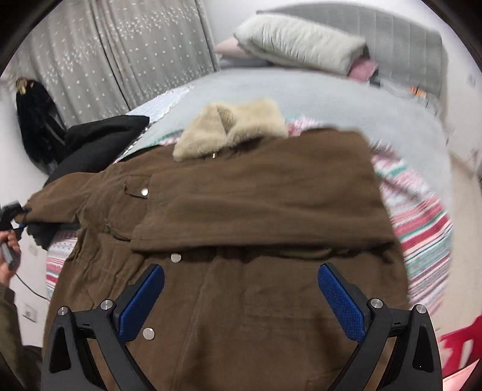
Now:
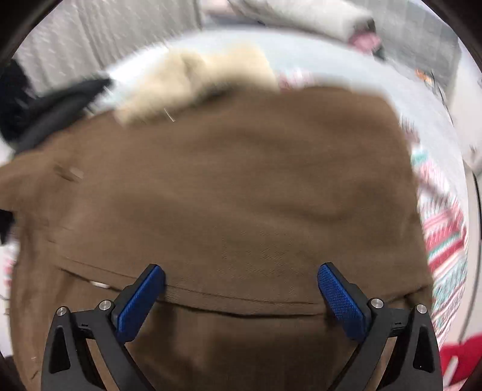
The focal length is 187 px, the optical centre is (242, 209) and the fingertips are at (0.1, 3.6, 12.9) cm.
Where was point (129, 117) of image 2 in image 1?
[182, 154]
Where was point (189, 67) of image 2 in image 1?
[222, 117]
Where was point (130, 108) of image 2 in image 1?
[183, 148]
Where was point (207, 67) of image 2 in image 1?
[237, 119]
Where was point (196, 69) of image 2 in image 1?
[228, 119]
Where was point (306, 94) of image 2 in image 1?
[305, 136]
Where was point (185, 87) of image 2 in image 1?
[221, 132]
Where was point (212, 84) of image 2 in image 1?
[243, 133]
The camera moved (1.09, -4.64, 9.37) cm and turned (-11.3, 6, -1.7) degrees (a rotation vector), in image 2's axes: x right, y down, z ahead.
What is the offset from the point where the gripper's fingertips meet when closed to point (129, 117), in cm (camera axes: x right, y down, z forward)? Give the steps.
Same point in image 1: (182, 154)
Lens distortion: too large to triangulate
Estimated depth ≈ 19.5 cm
Right of the camera ≈ -15.4 cm
Down from the camera ≈ -12.5 cm
From the fingertips = (right, down, depth) − fingertips = (-15.4, -12.5, 19.5) − (0.1, 3.6, 12.9) = (-15.5, -16.1, 6.6) cm
Is that point where the fingertips would close? no
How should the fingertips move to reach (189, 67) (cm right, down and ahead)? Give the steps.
Same point in image 1: (222, 117)
Lens distortion: too large to triangulate
Estimated depth ≈ 19.2 cm
Right of the camera ≈ -7.3 cm
Down from the camera ≈ -19.5 cm
From the fingertips = (right, down, depth) − fingertips = (-7.3, -19.5, 19.2) − (0.1, 3.6, 12.9) = (-7.4, -23.1, 6.3) cm
Is that point where the fingertips would close? no
